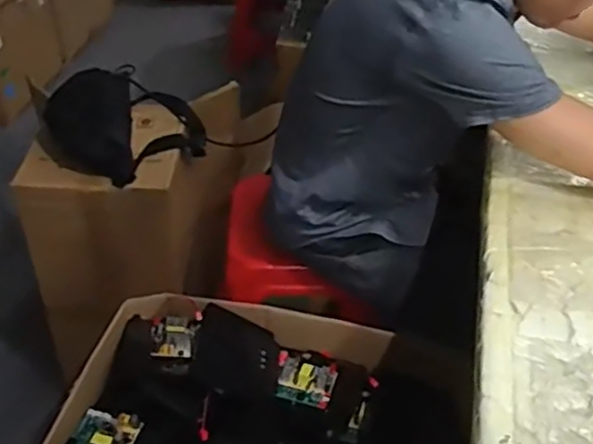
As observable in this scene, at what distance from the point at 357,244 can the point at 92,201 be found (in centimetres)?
44.0

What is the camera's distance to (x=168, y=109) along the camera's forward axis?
1.308m

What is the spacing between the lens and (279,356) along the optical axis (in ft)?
3.674

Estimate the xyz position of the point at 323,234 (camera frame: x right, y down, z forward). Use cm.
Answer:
(4.3, 1.9, 108.6)

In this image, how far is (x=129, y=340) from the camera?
1.130m

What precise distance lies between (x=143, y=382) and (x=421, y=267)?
1.554 feet

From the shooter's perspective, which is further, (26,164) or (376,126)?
(26,164)

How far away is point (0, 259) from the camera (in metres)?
1.859

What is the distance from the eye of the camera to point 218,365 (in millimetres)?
1060

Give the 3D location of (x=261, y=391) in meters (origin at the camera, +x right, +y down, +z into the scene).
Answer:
(-0.054, 0.261, 1.049)

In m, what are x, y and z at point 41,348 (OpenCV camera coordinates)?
(-0.621, 0.308, 1.673)

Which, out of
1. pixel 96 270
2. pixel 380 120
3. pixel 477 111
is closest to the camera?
pixel 477 111

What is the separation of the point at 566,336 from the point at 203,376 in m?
0.571

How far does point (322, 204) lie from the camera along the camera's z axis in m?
1.045

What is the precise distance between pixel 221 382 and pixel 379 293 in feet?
1.007

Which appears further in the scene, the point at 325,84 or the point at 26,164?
the point at 26,164

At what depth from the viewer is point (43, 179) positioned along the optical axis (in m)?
1.133

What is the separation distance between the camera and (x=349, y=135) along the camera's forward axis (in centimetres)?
96.0

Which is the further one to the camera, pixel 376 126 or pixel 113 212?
pixel 113 212

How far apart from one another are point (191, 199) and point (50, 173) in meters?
0.304

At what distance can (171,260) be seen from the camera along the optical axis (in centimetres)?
129.5

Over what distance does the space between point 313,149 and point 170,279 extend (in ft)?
1.474

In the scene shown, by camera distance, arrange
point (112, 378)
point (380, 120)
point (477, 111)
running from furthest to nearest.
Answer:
point (112, 378)
point (380, 120)
point (477, 111)
